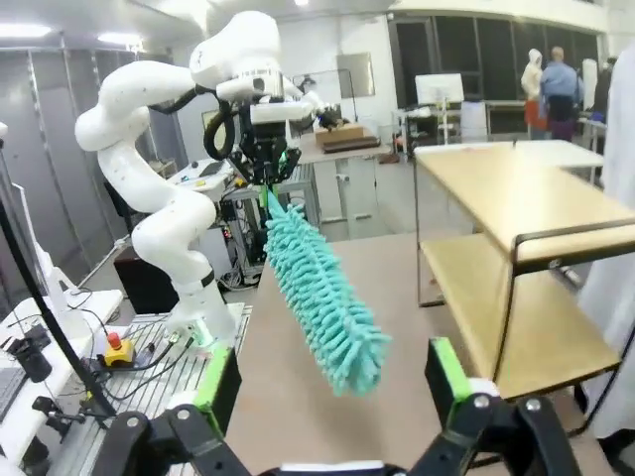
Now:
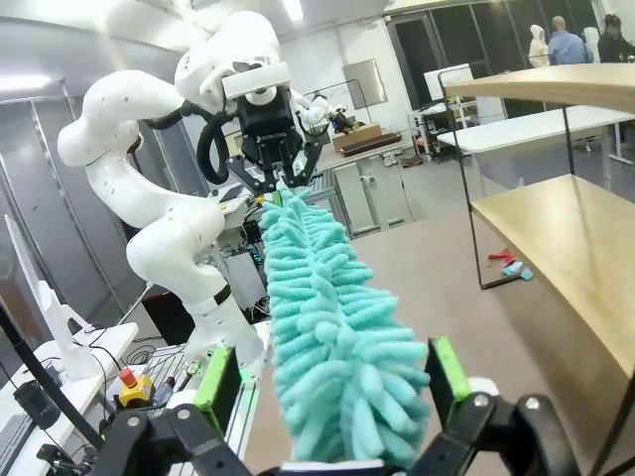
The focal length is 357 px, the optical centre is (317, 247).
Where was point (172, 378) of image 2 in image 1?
[152, 344]
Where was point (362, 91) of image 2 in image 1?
[352, 82]
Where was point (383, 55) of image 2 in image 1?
[379, 50]
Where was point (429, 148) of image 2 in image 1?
[407, 148]
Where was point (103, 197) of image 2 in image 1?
[112, 181]
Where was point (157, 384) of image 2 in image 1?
[137, 348]
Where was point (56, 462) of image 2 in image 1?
[51, 413]
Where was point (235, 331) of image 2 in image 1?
[213, 310]
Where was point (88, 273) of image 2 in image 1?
[61, 226]
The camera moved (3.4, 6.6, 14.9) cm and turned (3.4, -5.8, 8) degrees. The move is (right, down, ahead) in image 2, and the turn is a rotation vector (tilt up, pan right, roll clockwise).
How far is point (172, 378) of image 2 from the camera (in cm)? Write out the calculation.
In image 1: (152, 344)
Lens distortion: too large to triangulate
Depth ≈ 84.6 cm
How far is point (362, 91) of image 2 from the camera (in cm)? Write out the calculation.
In image 1: (352, 82)
Lens distortion: too large to triangulate
Depth ≈ 617.2 cm
